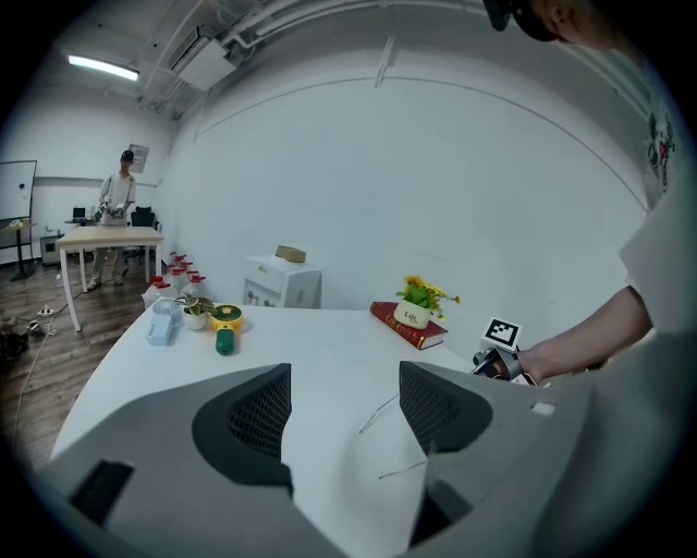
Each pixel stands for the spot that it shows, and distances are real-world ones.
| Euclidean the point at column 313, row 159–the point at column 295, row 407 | 1171 millimeters |
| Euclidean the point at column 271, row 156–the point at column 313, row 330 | 1280 millimeters |
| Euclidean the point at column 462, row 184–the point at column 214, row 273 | 2046 millimeters |
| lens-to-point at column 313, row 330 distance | 455 millimeters |
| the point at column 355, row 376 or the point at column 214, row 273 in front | The point at column 355, row 376 |
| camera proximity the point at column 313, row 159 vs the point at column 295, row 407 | The point at column 295, row 407 |
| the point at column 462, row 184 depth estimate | 632 millimeters |
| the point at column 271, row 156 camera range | 990 millimeters |
